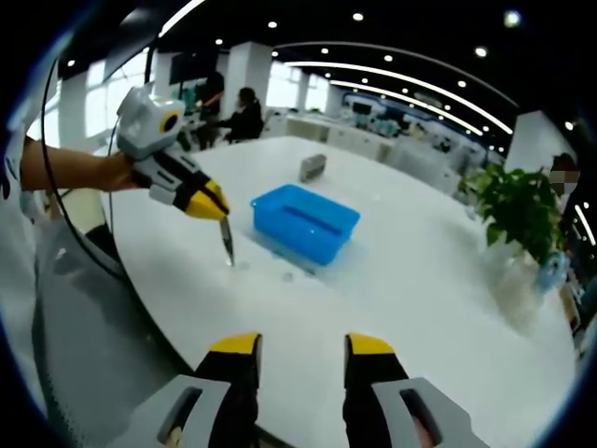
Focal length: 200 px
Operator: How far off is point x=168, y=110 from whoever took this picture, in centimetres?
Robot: about 14.2 centimetres
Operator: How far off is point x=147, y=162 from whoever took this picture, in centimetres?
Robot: about 16.3 centimetres
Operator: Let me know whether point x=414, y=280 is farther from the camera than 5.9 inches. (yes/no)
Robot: yes
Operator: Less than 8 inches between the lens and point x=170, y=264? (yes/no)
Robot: no
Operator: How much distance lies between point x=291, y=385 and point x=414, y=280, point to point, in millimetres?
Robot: about 273 millimetres
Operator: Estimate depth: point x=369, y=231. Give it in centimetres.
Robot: about 41.1 centimetres
